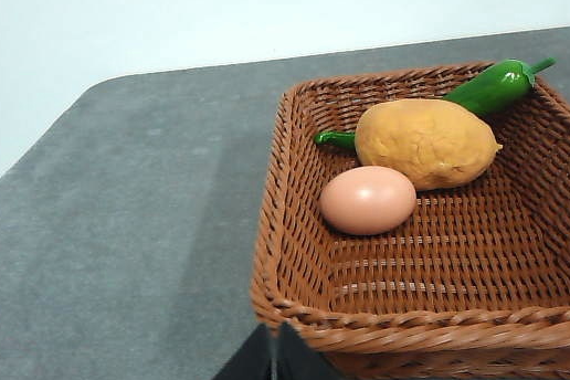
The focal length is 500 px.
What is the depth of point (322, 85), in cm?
42.6
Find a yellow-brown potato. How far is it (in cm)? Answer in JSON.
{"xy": [426, 143], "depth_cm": 32.1}
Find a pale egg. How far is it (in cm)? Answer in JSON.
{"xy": [366, 200], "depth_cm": 30.3}
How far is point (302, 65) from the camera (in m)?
0.683
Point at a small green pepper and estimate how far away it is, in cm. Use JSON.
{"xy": [495, 84], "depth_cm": 36.2}
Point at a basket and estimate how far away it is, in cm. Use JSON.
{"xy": [432, 338], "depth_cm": 18.9}
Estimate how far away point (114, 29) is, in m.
0.677
